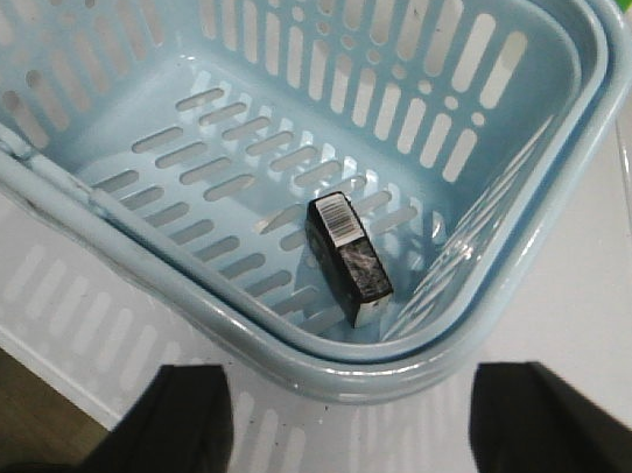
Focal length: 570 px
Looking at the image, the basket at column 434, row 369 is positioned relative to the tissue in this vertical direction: down.
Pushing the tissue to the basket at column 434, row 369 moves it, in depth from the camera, closer
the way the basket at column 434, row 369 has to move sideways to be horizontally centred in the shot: left.
